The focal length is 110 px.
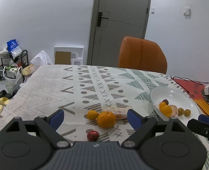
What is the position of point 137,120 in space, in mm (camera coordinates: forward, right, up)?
(113, 36, -38)

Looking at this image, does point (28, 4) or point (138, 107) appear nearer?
point (138, 107)

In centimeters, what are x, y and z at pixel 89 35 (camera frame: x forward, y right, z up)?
(156.1, -20.9, 72.8)

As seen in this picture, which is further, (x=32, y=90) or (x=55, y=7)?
(x=55, y=7)

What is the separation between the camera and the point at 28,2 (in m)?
1.070

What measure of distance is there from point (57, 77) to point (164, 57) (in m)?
0.860

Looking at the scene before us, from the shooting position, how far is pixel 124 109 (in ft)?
1.001

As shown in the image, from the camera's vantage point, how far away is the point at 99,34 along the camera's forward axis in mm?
1581

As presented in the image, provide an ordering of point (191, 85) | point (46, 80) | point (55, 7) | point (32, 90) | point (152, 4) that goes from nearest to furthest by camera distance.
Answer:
1. point (32, 90)
2. point (46, 80)
3. point (191, 85)
4. point (55, 7)
5. point (152, 4)

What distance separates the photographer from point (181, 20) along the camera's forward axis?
0.891 meters

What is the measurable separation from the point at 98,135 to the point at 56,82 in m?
0.258

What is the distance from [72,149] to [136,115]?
84 millimetres

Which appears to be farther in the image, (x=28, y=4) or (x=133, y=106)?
(x=28, y=4)

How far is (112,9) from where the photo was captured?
1410 millimetres

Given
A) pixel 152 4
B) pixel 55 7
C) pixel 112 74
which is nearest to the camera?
pixel 112 74

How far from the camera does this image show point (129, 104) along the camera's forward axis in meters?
0.341

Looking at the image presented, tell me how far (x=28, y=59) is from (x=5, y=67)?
43.5 centimetres

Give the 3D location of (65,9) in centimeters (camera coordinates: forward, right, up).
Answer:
(128.7, -54.0, 107.6)

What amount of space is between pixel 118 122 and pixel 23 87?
32.7 cm

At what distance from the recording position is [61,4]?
1.234 metres

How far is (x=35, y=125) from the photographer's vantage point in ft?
0.257

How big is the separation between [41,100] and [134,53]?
724 mm

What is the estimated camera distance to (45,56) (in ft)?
4.679
